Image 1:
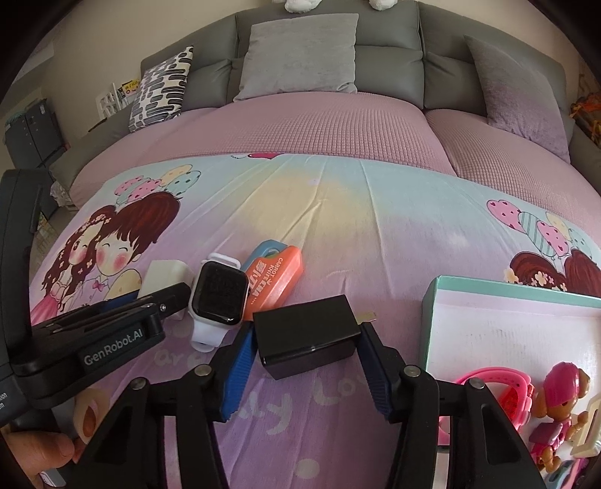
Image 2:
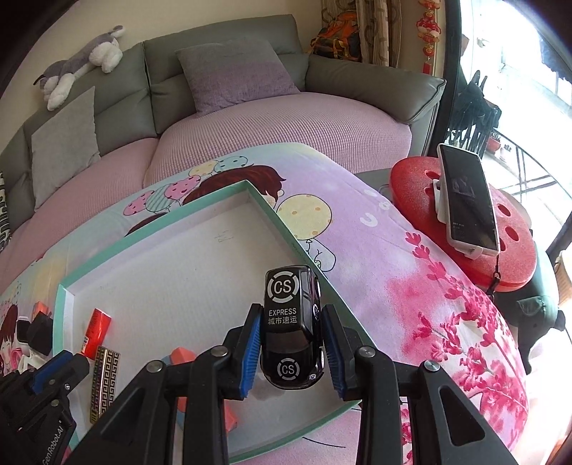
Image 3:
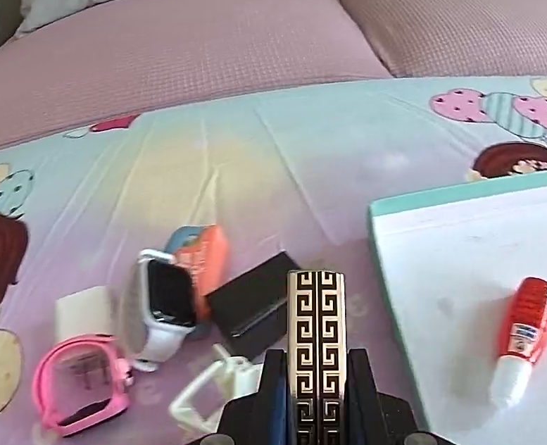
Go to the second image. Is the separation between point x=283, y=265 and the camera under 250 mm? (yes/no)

Yes.

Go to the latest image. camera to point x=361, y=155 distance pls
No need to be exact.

I'd say 324 mm.

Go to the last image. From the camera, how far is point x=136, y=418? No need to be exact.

Roughly 214 mm from the viewpoint.

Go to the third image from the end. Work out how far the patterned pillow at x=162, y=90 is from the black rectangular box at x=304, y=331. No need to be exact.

Just about 1137 mm.

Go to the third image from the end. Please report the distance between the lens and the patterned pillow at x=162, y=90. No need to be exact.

Estimated at 639 mm.

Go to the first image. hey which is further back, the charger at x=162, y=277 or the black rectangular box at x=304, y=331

The charger is further away.

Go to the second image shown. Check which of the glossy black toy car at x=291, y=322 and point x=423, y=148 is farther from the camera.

Point x=423, y=148 is further away.

